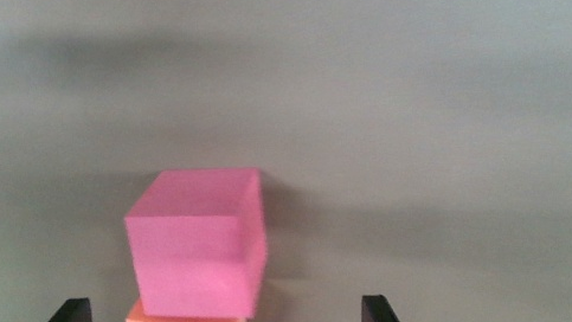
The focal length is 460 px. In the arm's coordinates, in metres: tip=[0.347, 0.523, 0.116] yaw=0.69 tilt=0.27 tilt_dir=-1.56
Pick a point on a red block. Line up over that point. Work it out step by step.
Red block: pixel (195, 246)
Where the gripper would land: (272, 172)
Offset right in the image: about -0.028 m
Offset up in the image: about -0.014 m
Image right, in the arm's axes = (cos(yaw), sin(yaw)) = (cos(0.69), sin(0.69)) = (0.771, 0.637)
Image up, in the arm's axes = (-sin(yaw), cos(yaw)) = (-0.637, 0.771)
Move = offset right * image right + offset up * image up = -0.028 * (0.771, 0.637) + (-0.014) * (-0.637, 0.771) = (-0.013, -0.029) m
New position = tip + move = (0.347, 0.523) + (-0.013, -0.029) = (0.334, 0.494) m
Distance to move = sqrt((-0.013)^2 + (-0.029)^2) = 0.032 m
Lined up already (within 0.02 m)? 0.032 >= 0.02, so no
